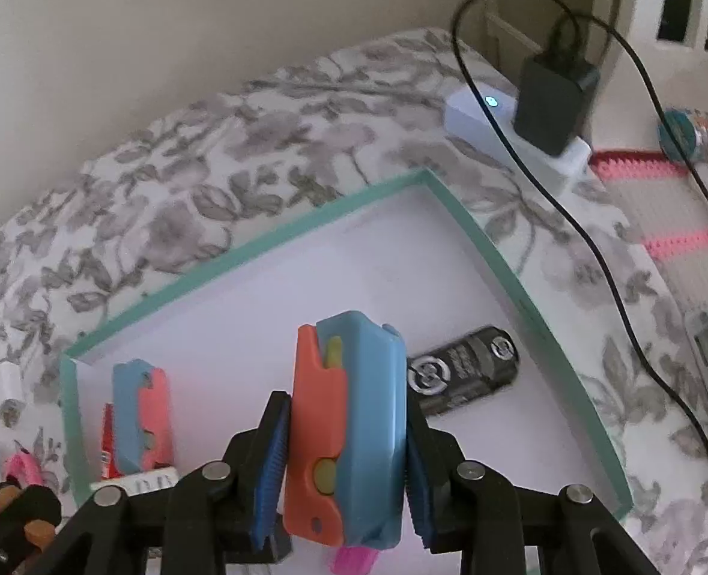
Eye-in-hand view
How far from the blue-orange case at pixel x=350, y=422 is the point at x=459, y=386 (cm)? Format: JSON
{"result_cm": 8.6}

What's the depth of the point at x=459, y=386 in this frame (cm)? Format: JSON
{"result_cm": 16.1}

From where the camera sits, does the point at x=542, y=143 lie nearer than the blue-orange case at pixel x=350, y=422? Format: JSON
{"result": false}

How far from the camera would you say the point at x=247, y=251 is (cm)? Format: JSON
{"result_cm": 22.0}

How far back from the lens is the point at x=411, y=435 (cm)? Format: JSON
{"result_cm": 9.3}

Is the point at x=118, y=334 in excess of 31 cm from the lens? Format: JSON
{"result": false}

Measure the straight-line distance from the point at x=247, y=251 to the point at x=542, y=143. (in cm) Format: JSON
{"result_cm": 20.9}

